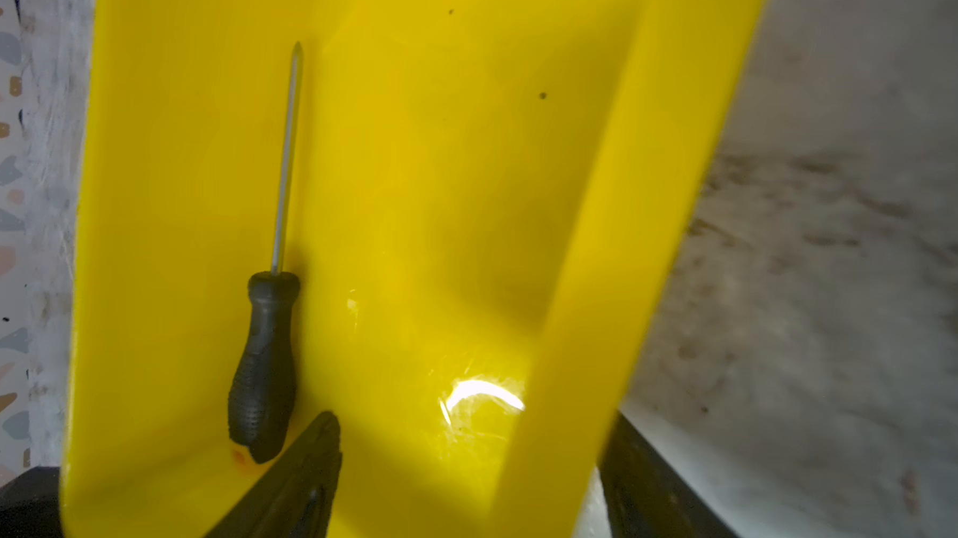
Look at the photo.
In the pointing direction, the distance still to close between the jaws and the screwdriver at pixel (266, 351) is 5 centimeters.
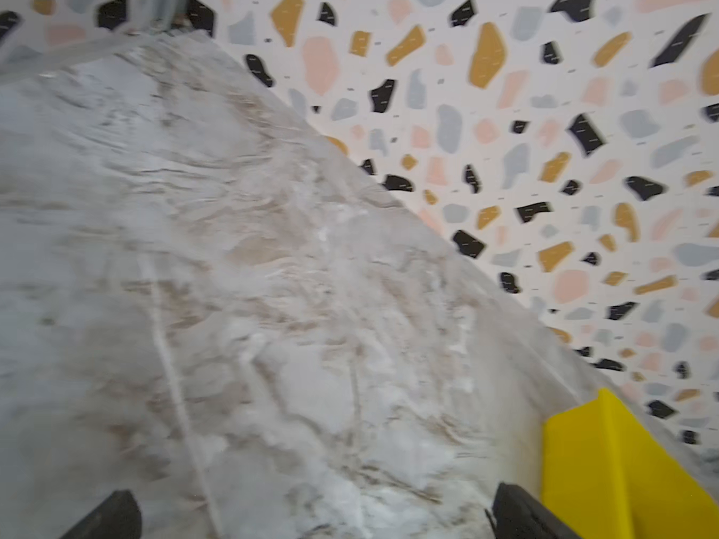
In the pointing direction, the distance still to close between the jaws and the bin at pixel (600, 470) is 16 centimeters.
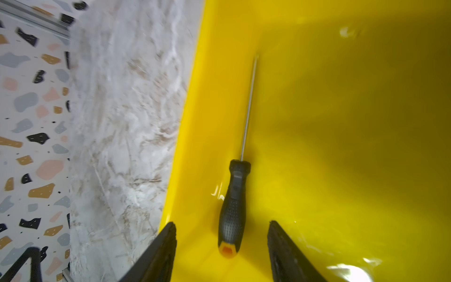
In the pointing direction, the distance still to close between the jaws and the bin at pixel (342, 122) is 5 centimeters.
